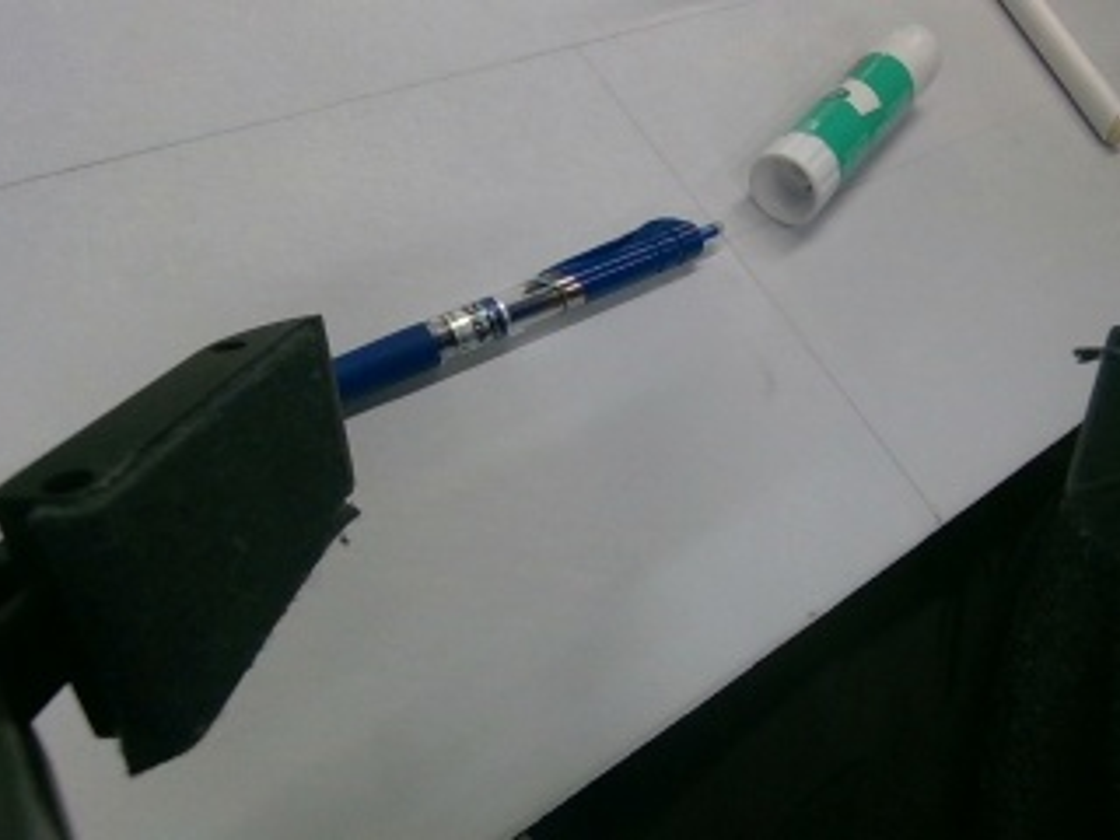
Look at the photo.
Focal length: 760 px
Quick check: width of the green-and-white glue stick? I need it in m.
0.022
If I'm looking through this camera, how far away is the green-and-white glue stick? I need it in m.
0.230
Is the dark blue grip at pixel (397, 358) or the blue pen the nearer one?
dark blue grip
